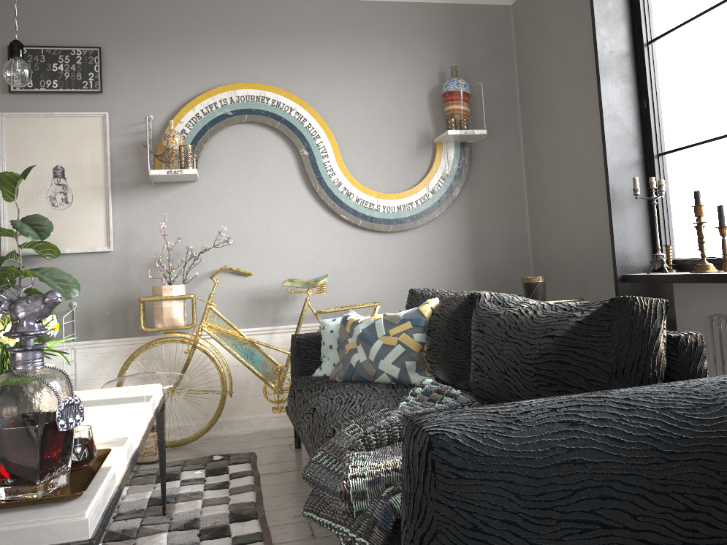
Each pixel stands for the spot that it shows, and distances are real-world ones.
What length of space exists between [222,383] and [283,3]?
2.32 m

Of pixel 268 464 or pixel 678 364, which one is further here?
pixel 268 464

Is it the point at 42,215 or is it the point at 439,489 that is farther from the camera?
the point at 42,215

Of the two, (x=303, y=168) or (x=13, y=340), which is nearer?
(x=13, y=340)

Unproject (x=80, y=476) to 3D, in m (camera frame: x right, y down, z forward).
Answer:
(-0.58, 0.41, 1.34)

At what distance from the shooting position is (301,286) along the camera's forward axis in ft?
12.1

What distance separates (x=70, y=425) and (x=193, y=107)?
9.31 feet

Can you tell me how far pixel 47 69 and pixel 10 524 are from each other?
319 cm

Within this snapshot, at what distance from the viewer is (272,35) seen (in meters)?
3.90

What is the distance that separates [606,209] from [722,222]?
0.68m

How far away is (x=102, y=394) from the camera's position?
234 cm

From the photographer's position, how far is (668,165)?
340 cm

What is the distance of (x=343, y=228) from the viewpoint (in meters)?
3.99

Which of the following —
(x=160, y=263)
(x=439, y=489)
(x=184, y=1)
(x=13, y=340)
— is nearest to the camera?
(x=439, y=489)

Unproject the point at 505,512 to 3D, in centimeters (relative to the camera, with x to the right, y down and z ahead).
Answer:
(27, 45, 125)

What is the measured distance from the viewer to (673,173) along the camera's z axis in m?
3.40

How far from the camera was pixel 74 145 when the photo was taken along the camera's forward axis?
3.64 metres

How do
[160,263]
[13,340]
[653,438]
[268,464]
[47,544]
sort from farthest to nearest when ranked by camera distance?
[160,263] → [268,464] → [13,340] → [653,438] → [47,544]

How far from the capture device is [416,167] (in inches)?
161

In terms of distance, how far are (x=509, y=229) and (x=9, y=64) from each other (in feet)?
10.4

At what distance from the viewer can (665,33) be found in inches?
124

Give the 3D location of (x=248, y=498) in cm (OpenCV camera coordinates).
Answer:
(-46, 89, 263)

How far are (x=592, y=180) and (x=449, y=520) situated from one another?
2.67 metres
